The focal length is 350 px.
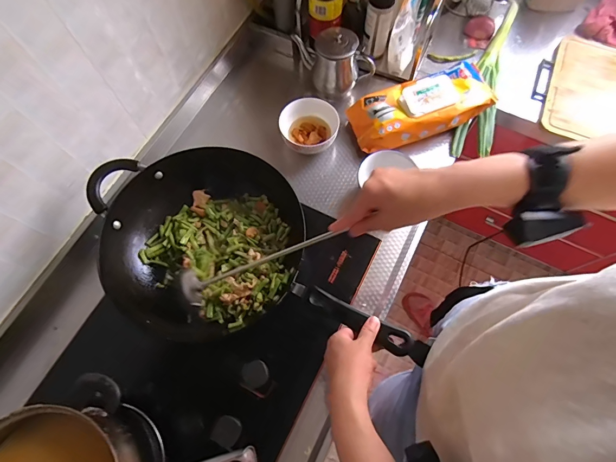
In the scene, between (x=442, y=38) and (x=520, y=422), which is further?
(x=442, y=38)

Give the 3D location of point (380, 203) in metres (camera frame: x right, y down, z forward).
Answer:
(0.082, -0.031, 0.398)

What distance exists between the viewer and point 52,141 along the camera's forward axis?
56.7 centimetres

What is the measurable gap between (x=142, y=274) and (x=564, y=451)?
0.581 m

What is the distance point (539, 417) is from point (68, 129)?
70.5 centimetres

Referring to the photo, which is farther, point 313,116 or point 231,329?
point 313,116

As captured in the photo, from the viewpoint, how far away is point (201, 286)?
1.777 feet

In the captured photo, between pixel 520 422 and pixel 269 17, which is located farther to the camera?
pixel 269 17

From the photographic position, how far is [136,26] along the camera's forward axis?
623 mm

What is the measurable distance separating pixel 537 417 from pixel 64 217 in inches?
29.65

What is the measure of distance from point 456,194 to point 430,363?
21.5 centimetres

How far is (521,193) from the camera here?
354 mm

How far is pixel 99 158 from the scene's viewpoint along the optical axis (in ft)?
2.149

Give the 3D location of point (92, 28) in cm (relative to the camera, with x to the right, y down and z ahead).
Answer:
(-33.5, -31.6, 55.2)

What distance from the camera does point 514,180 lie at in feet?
1.157

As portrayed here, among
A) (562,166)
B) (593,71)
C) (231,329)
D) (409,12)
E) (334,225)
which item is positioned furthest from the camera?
(593,71)

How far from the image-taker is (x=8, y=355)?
0.774 m

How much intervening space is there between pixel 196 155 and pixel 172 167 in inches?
1.90

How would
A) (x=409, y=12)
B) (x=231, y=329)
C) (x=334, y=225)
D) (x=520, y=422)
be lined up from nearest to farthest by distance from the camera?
(x=520, y=422) → (x=334, y=225) → (x=231, y=329) → (x=409, y=12)

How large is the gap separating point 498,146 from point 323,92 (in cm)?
46.0

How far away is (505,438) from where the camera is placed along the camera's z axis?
0.240 metres

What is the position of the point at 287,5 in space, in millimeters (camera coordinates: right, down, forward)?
(-49, -524, 824)

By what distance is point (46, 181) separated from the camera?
59.4 cm
